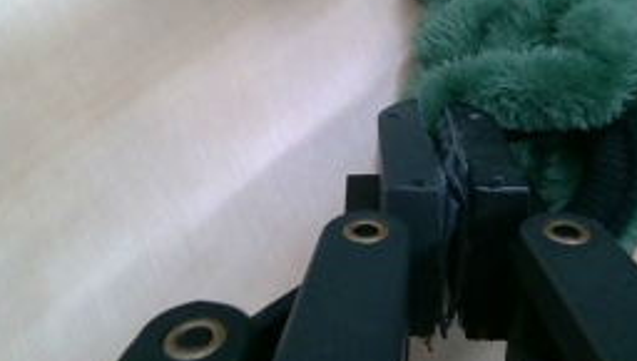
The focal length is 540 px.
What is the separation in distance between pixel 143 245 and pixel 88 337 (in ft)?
0.082

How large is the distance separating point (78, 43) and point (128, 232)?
0.063 meters

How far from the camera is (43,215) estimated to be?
152mm

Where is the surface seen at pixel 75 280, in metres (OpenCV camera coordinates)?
(-0.061, 0.025, 0.147)

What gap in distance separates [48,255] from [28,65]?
5.9cm

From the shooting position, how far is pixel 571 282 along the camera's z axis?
0.060 m

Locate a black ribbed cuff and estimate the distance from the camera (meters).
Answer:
(620, 178), 0.096 meters

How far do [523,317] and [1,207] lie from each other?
13.7 cm

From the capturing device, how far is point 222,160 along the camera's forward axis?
16.0 centimetres

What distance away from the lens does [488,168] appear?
0.269 ft

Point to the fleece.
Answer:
(546,1)

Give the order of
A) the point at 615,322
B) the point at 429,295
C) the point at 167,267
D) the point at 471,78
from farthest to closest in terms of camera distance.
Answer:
the point at 167,267
the point at 471,78
the point at 429,295
the point at 615,322

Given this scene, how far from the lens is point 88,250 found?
15.0cm

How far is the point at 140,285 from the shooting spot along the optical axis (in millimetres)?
147

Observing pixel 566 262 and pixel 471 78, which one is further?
pixel 471 78

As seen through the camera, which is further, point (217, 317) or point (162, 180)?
point (162, 180)

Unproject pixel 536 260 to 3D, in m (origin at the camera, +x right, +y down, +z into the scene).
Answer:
(0.027, 0.010, 0.065)

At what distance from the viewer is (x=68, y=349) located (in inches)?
5.55

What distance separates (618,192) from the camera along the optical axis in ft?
0.315
